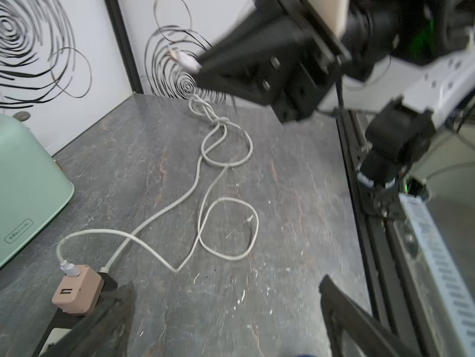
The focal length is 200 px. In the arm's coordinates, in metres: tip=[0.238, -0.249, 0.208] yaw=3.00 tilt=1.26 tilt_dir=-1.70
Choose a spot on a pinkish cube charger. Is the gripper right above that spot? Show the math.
Pinkish cube charger: pixel (76, 289)
Going straight down, the gripper lands at: (231, 356)
Gap right in the image ≈ -0.171 m
Gap up in the image ≈ 0.047 m
Image right, in the arm's axes = (cos(yaw), sin(yaw)) = (cos(3.00), sin(3.00)) = (-0.990, 0.141)
Image up, in the arm's axes = (-sin(yaw), cos(yaw)) = (-0.141, -0.990)
Move = gap right * image right + gap up * image up = -0.171 * (-0.990, 0.141) + 0.047 * (-0.141, -0.990) = (0.163, -0.071) m
Target = tip + move = (0.238, -0.249) + (0.163, -0.071) = (0.401, -0.320) m
Length of the move = sqrt(0.163^2 + (-0.071)^2) = 0.178 m
Lined up (within 0.02 m)? 0.178 >= 0.02, so no
